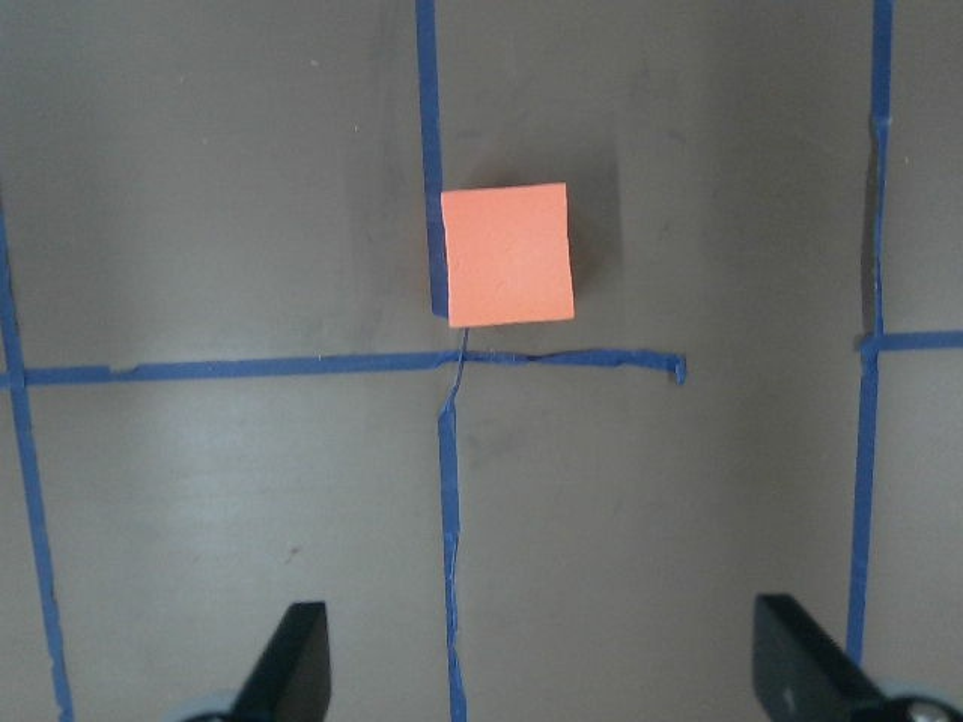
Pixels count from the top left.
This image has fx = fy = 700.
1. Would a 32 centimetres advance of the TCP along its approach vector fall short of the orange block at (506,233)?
Nope.
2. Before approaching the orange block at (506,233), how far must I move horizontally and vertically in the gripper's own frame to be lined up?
0.4 centimetres to the left, then 10.0 centimetres up.
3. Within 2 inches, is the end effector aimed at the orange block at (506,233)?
Nope.
